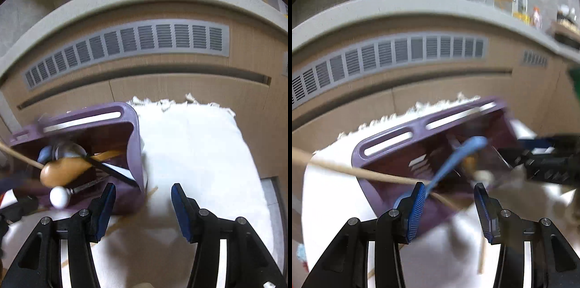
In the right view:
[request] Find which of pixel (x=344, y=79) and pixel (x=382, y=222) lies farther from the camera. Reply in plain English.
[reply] Pixel (x=344, y=79) sits farther back.
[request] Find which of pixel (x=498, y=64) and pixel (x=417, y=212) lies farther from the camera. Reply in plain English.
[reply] Pixel (x=498, y=64) sits farther back.
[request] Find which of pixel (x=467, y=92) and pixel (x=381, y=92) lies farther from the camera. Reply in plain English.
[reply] Pixel (x=467, y=92) sits farther back.
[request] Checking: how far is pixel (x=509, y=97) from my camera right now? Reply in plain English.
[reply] Close to 20.1 in.
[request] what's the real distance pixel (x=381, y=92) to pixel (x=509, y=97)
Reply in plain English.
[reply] I get 19.1 in.
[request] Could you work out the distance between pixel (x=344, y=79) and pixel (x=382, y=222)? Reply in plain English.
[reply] roughly 12.0 in
